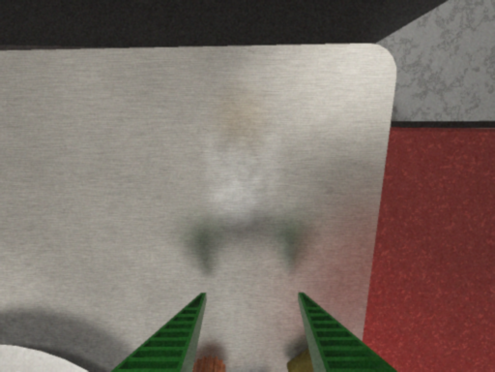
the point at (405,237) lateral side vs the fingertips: Right.
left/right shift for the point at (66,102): Left 107 millimetres.
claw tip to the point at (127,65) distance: 159 millimetres.
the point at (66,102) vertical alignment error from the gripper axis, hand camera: Up 123 millimetres.
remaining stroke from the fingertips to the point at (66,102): 9 millimetres.
